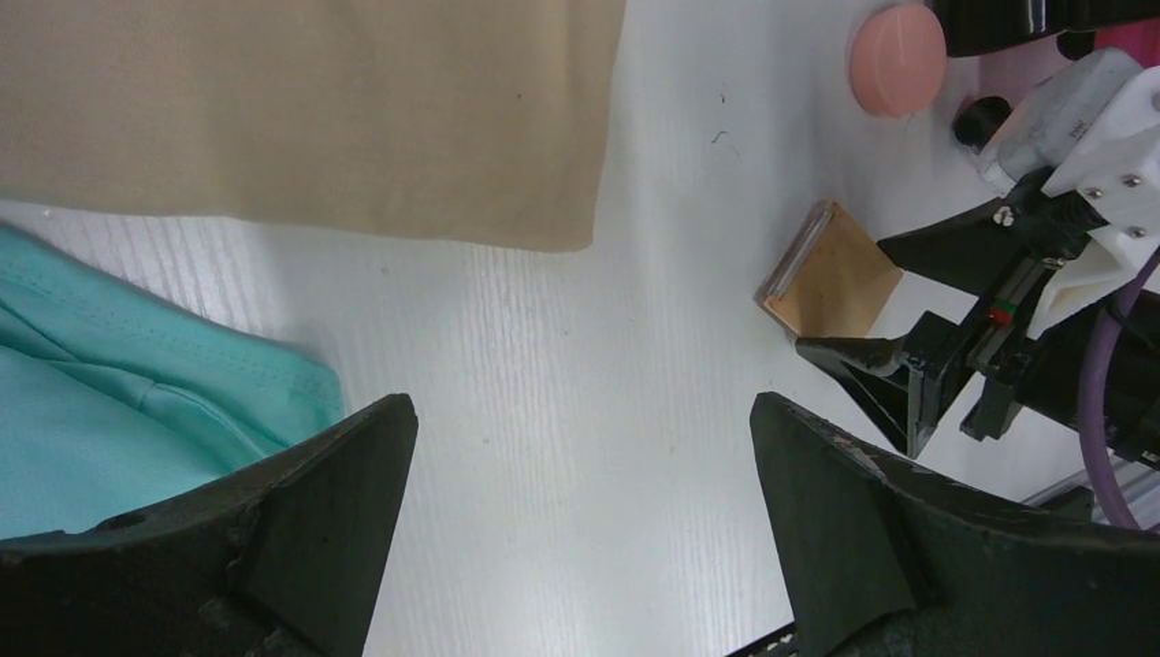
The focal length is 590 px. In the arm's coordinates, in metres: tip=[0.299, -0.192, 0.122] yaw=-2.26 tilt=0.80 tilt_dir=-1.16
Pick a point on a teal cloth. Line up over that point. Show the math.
Teal cloth: pixel (151, 397)
Where the gripper would land: (470, 330)
Gap right in the image ≈ -0.112 m
Gap up in the image ≈ -0.012 m
Image right, in the arm's axes = (cos(yaw), sin(yaw)) = (cos(-2.26), sin(-2.26)) = (-0.636, -0.772)
Image up, in the arm's axes = (-sin(yaw), cos(yaw)) = (0.772, -0.636)
Move = gap right · image right + gap up · image up = -0.112 · (-0.636, -0.772) + (-0.012) · (0.772, -0.636) = (0.062, 0.094) m
Target = tip + move = (0.299, -0.192) + (0.062, 0.094) = (0.361, -0.098) m
Length of the move = √(0.062² + 0.094²) = 0.113 m
Lined up before the move (within 0.02 m)? 0.113 ≥ 0.02, so no
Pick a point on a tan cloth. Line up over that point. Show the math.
Tan cloth: pixel (397, 117)
Where the gripper would land: (470, 330)
Gap right in the image ≈ -0.028 m
Gap up in the image ≈ 0.082 m
Image right, in the arm's axes = (cos(yaw), sin(yaw)) = (cos(-2.26), sin(-2.26)) = (-0.636, -0.772)
Image up, in the arm's axes = (-sin(yaw), cos(yaw)) = (0.772, -0.636)
Move = gap right · image right + gap up · image up = -0.028 · (-0.636, -0.772) + 0.082 · (0.772, -0.636) = (0.081, -0.031) m
Target = tip + move = (0.299, -0.192) + (0.081, -0.031) = (0.380, -0.223) m
Length of the move = √(0.081² + (-0.031)²) = 0.087 m
Lined up before the move (within 0.02 m)? 0.087 ≥ 0.02, so no
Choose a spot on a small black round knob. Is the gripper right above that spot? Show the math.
Small black round knob: pixel (984, 115)
Where the gripper would land: (470, 330)
Gap right in the image ≈ 0.296 m
Gap up in the image ≈ 0.104 m
Image right, in the arm's axes = (cos(yaw), sin(yaw)) = (cos(-2.26), sin(-2.26)) = (-0.636, -0.772)
Image up, in the arm's axes = (-sin(yaw), cos(yaw)) = (0.772, -0.636)
Move = gap right · image right + gap up · image up = 0.296 · (-0.636, -0.772) + 0.104 · (0.772, -0.636) = (-0.108, -0.295) m
Target = tip + move = (0.299, -0.192) + (-0.108, -0.295) = (0.191, -0.487) m
Length of the move = √((-0.108)² + (-0.295)²) = 0.314 m
Lined up (within 0.02 m)? 0.314 ≥ 0.02, so no
